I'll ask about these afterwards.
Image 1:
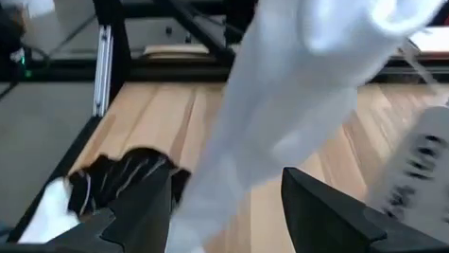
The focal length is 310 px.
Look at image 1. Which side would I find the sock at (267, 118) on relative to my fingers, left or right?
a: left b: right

b

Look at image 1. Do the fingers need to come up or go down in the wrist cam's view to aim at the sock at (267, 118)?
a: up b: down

a

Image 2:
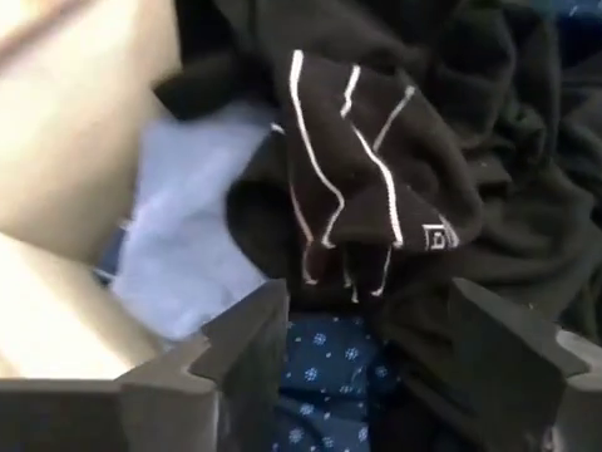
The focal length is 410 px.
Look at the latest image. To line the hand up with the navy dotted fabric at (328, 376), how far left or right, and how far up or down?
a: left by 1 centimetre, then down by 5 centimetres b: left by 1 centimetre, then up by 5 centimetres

a

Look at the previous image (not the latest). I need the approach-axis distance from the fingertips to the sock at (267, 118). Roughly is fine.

2 centimetres

